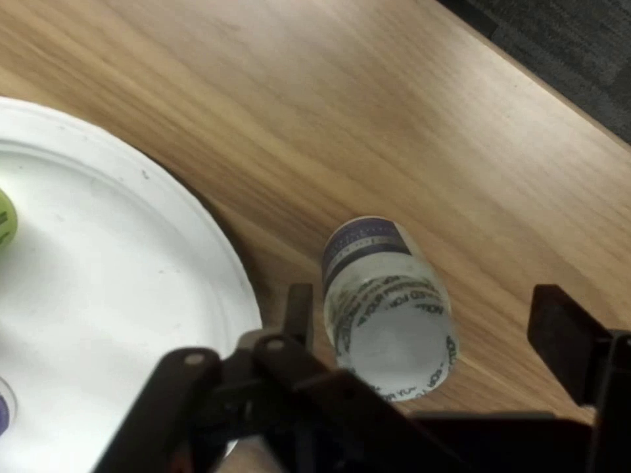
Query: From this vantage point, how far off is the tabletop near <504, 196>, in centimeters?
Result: Maybe 22.4 cm.
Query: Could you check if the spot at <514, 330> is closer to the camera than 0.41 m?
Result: Yes
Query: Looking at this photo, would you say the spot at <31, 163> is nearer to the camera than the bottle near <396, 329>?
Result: No
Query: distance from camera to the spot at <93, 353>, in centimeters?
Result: I'd estimate 24.7 cm.
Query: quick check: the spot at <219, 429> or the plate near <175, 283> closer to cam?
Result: That's the spot at <219, 429>.
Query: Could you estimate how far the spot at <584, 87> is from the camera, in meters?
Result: Its depth is about 1.284 m.
